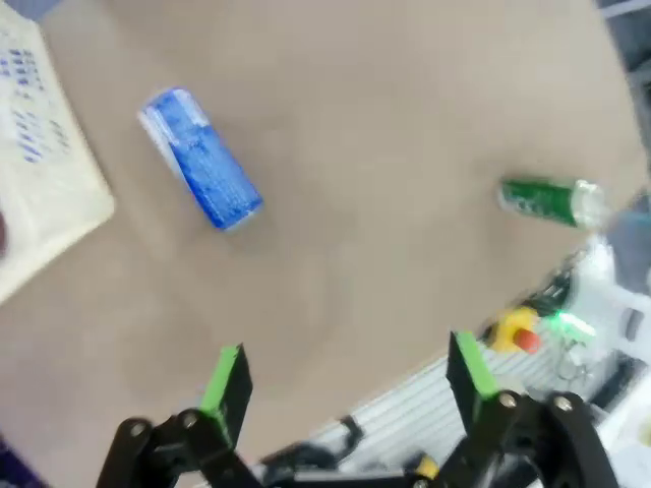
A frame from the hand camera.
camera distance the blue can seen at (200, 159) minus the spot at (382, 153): -8.4 centimeters
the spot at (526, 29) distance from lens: 40.0 centimeters
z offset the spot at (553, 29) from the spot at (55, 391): 6.2 centimeters
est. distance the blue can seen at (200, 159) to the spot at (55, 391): 34.8 centimeters
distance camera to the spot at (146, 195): 33.8 centimeters
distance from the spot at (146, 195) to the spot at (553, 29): 59.8 centimeters
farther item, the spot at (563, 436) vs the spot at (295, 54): the spot at (295, 54)
